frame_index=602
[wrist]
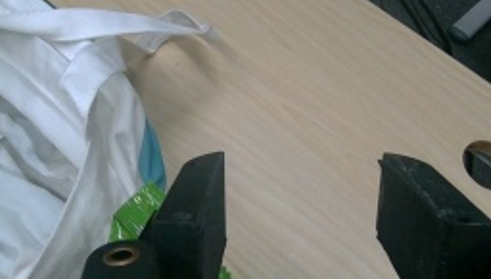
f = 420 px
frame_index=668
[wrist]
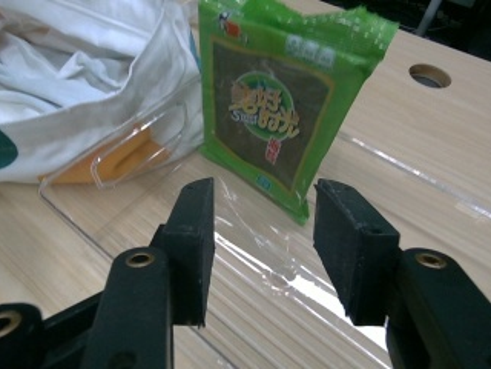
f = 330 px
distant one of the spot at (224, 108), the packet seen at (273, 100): spot at (224, 108)
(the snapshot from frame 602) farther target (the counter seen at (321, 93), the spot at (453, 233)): counter seen at (321, 93)
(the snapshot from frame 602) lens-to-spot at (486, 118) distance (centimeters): 38
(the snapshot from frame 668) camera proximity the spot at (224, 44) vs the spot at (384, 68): spot at (224, 44)
